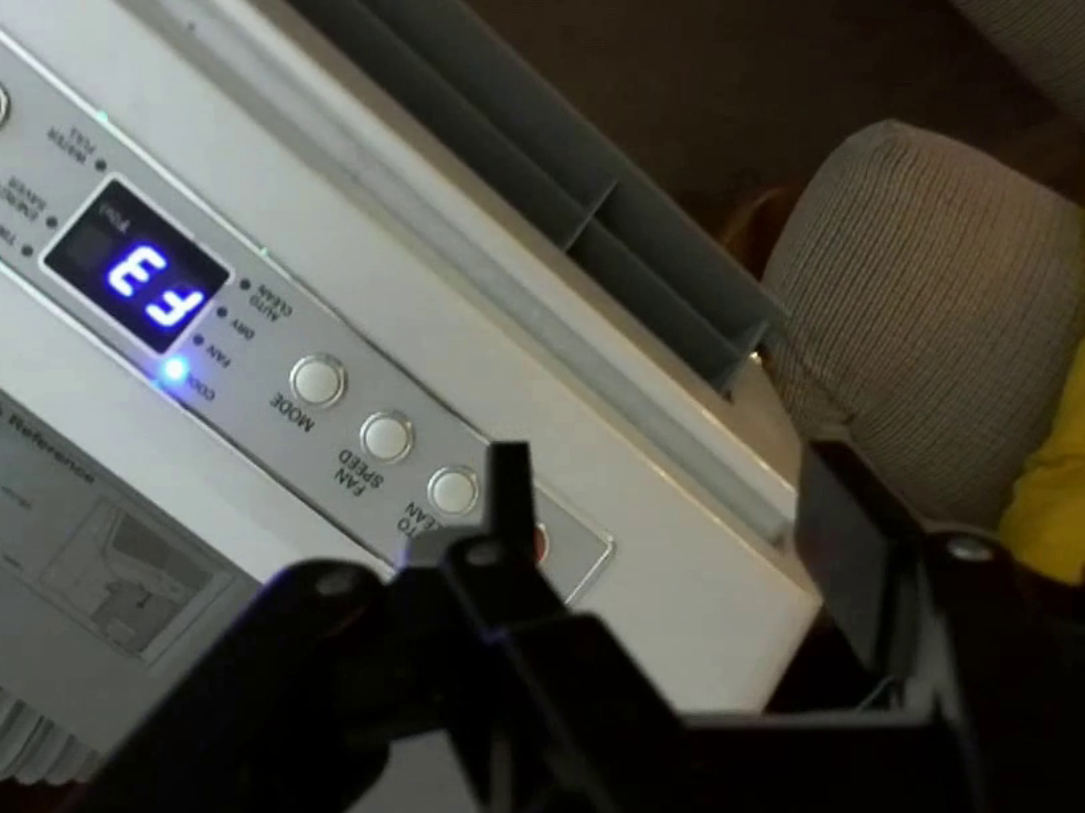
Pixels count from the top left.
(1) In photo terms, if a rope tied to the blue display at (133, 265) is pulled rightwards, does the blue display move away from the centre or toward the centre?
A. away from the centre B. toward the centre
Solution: B
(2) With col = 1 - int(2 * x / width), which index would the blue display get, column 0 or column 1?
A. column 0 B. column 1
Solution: B
